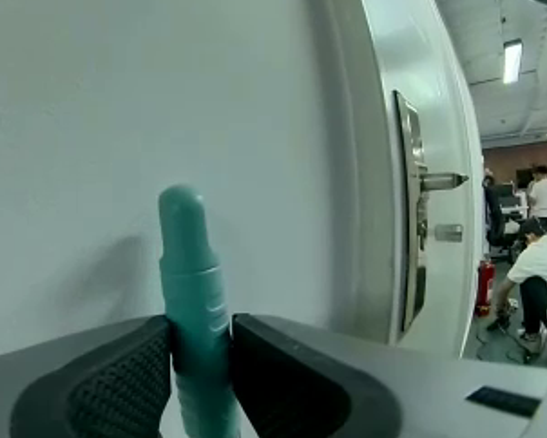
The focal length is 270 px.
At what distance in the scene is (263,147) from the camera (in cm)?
15.5

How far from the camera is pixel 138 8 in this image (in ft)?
0.302

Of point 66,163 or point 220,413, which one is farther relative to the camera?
point 220,413

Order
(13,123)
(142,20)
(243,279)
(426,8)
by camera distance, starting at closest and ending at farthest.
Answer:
1. (13,123)
2. (142,20)
3. (243,279)
4. (426,8)

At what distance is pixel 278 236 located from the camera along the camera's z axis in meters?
0.166

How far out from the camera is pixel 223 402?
0.098 m

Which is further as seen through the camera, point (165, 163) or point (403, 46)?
point (403, 46)

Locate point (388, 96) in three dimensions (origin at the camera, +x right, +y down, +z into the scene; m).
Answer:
(0.162, -0.160, 0.354)

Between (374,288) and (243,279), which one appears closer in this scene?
(243,279)

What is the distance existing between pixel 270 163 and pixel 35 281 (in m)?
0.132

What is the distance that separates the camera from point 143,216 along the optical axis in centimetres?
10.2

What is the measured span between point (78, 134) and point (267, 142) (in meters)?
0.104

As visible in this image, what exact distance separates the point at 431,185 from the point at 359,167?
0.211 m

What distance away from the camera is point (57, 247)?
7.6cm

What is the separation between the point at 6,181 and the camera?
61 mm

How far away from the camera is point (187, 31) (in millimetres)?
113

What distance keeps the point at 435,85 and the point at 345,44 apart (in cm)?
64.3

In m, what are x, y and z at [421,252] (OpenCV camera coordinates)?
(0.215, 0.051, 0.399)

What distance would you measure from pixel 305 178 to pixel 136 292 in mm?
128

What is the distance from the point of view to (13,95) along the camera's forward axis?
60mm

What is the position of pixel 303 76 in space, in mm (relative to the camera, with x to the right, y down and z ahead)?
(26, -103, 188)

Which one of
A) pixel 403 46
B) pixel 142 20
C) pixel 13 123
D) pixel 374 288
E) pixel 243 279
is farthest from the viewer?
pixel 403 46

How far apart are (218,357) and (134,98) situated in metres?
0.108
